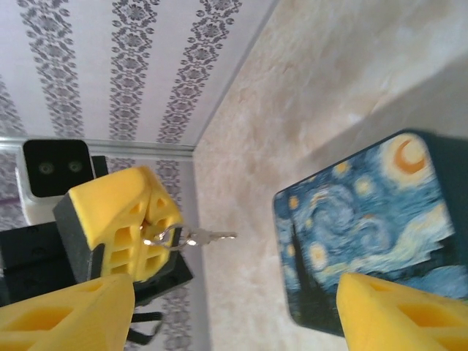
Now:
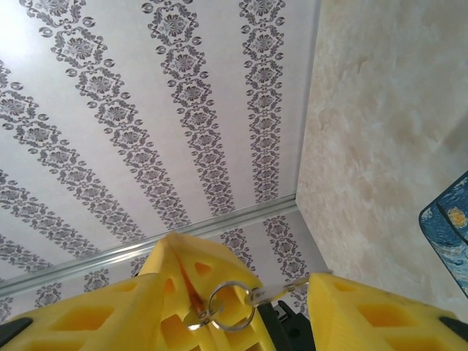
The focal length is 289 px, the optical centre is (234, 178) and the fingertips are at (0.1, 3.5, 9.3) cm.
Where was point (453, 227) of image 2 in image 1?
[288, 208]
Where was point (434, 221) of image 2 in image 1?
[281, 200]
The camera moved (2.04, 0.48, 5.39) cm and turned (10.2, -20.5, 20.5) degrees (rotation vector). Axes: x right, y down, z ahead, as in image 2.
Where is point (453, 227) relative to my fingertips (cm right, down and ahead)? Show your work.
Match in image 1: (288, 208)
Lens distortion: small, but the parallax is too slight for a reliable depth
Depth ≈ 18.2 cm
Right of the camera ≈ 14.0 cm
Down from the camera ≈ 3.1 cm
Offset = (right, down, depth) - fingertips = (14.0, 3.1, 18.2) - (0.1, 3.5, 9.3) = (13.9, -0.4, 8.9) cm
Would the fingertips close on that exact spot? no
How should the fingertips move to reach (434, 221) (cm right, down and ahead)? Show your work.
Match in image 1: (281, 200)
Lens distortion: small, but the parallax is too slight for a reliable depth
Depth ≈ 19.6 cm
Right of the camera ≈ 13.8 cm
Down from the camera ≈ 2.9 cm
Offset = (right, down, depth) - fingertips = (13.8, 2.9, 19.6) - (0.1, 3.5, 9.3) = (13.7, -0.6, 10.3) cm
Would the fingertips close on that exact spot? no
